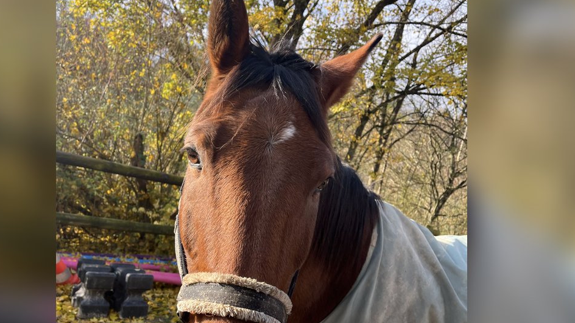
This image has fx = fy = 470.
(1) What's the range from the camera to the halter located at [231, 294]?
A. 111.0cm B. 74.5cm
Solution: B.
